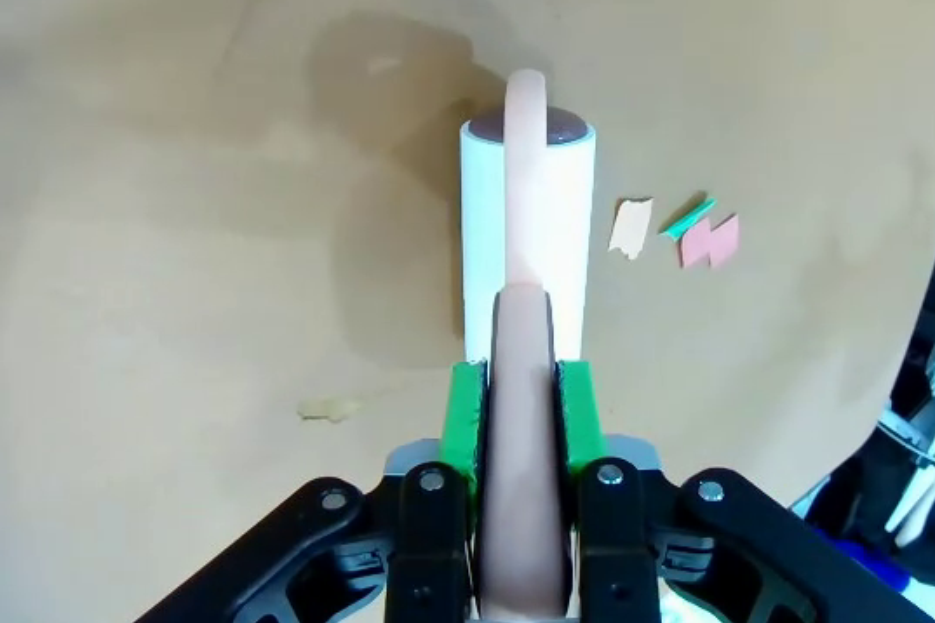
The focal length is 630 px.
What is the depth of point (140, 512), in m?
0.210
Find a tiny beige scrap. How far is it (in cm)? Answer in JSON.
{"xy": [632, 214], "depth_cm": 28.5}
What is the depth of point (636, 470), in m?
0.109
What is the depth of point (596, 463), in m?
0.112
